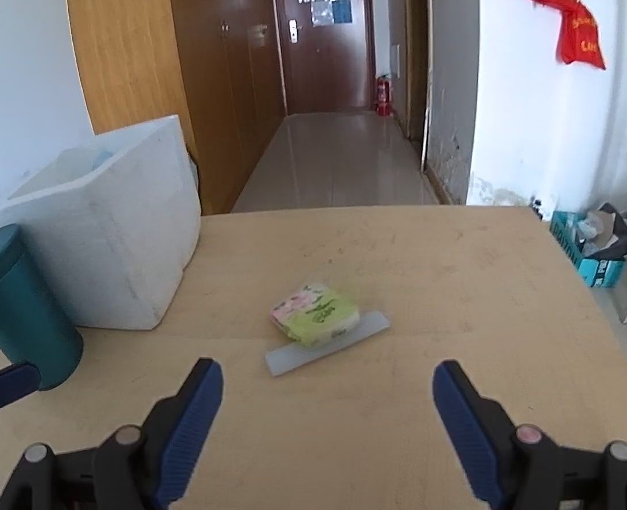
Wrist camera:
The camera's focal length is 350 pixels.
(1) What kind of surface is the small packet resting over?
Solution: A light wooden tabletop
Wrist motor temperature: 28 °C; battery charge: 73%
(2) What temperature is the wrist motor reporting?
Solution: The wrist motor is reporting 28 °C.
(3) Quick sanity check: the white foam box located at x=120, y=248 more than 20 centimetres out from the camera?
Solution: Yes.
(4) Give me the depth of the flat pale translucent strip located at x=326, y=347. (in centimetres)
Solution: Looks like 28.3 centimetres.
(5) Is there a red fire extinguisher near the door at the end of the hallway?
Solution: Yes, a red fire extinguisher stands beside the door.
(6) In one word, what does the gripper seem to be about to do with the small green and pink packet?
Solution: Grasping
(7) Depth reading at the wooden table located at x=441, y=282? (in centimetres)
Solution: Approximately 33.3 centimetres.
